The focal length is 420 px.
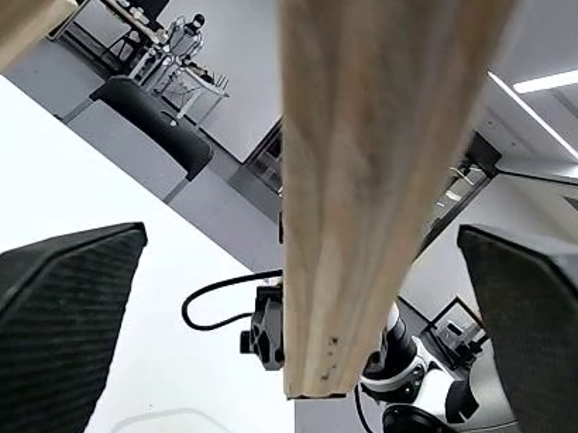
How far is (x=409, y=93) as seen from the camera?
2.67 inches

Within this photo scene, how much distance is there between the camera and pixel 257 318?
333 mm

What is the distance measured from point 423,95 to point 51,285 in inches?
2.54

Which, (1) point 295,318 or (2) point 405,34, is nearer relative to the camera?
(2) point 405,34

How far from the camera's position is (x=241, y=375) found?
478mm

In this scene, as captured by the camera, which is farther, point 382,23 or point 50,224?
point 50,224

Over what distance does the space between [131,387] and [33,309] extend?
1.110 feet

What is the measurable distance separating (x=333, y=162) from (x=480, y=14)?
0.035m

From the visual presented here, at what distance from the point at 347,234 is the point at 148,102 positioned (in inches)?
55.40

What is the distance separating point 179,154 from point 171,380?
3.483 feet

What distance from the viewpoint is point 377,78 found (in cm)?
6.6

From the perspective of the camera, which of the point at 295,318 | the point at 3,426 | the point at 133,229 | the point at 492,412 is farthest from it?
the point at 492,412

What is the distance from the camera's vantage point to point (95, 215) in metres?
0.547

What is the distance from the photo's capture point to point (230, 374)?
46.9cm

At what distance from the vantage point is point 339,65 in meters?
0.065

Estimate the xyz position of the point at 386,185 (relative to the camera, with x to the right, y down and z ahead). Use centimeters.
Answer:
(2.0, -0.6, 8.6)

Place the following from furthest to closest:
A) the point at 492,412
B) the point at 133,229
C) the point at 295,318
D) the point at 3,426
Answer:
the point at 492,412 → the point at 295,318 → the point at 133,229 → the point at 3,426

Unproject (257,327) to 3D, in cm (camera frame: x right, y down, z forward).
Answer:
(-2.4, 8.6, 33.1)

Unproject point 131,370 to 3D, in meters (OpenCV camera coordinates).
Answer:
(-0.135, 0.132, 0.374)

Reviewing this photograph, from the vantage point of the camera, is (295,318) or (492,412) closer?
(295,318)

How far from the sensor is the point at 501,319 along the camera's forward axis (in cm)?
8.1

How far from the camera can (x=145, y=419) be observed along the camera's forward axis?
0.344 m
